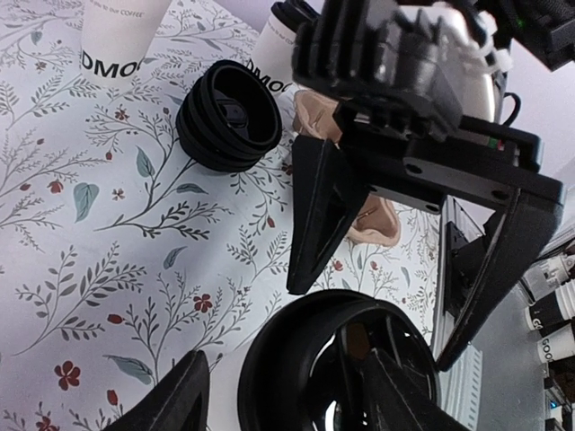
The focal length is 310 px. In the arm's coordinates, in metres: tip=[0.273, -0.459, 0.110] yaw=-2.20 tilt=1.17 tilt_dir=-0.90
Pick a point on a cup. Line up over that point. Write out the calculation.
Cup: pixel (119, 30)
Spot straight below the gripper: (286, 366)
Offset right in the image ≈ -0.137 m
Offset up in the image ≈ 0.223 m
Image right, in the arm's axes = (cos(yaw), sin(yaw)) = (cos(-2.20), sin(-2.20)) = (-0.589, -0.808)
Image up, in the arm's axes = (-sin(yaw), cos(yaw)) = (0.808, -0.589)
Move = offset right * image right + offset up * image up = -0.137 * (-0.589, -0.808) + 0.223 * (0.808, -0.589) = (0.261, -0.021) m
Target = tip + move = (0.273, -0.459) + (0.261, -0.021) = (0.534, -0.480) m
Length of the move = sqrt(0.261^2 + (-0.021)^2) = 0.262 m
Lined up before moving (within 0.02 m)? 0.262 >= 0.02, so no
